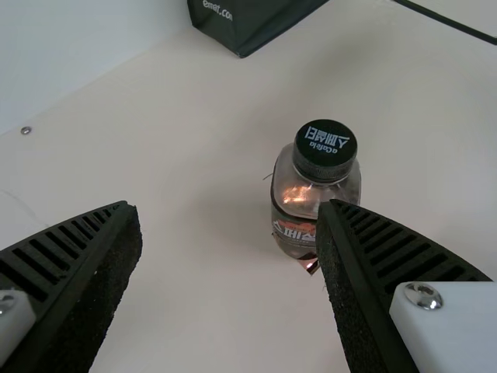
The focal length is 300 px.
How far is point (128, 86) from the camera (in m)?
0.46
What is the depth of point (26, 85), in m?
0.41
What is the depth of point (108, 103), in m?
0.45
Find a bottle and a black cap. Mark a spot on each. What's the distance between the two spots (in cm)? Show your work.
Bottle: at (316, 167), depth ≈ 18.4 cm
Black cap: at (324, 145), depth ≈ 18.8 cm
Gap in the image plane ≈ 1.5 cm
Depth gap = 18.8 − 18.4 = 0.4 cm
Distance = √(gap in the image plane² + depth gap²) = √(1.5² + 0.4²) = 1.6 cm
